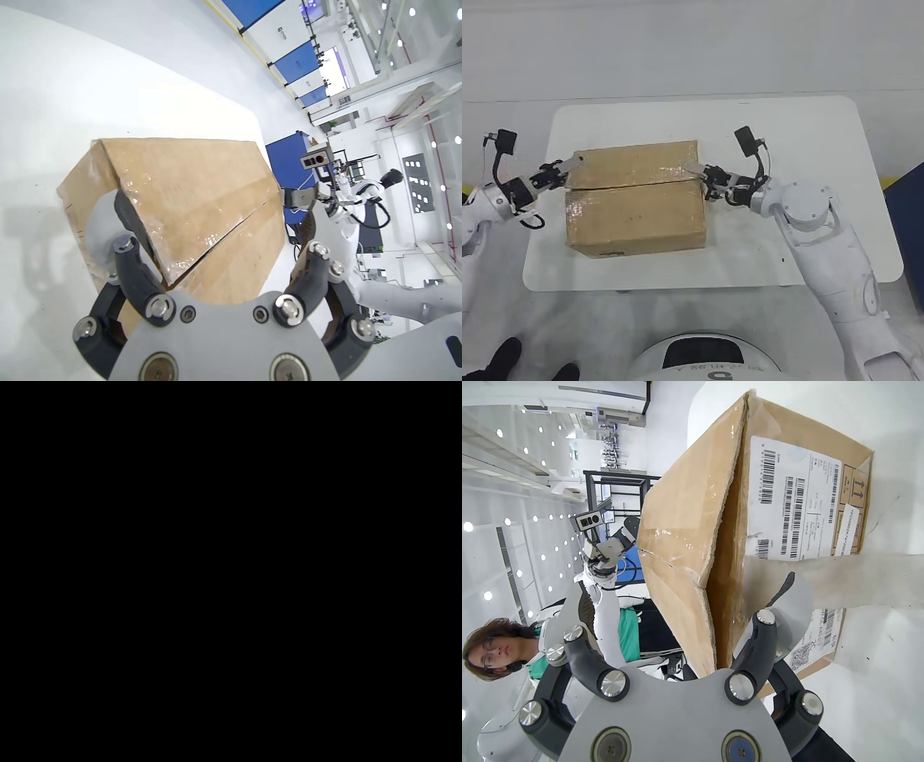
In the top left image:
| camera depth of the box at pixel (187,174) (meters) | 0.17 |
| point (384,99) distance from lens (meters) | 4.64 |
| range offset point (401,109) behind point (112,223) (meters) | 5.31 |
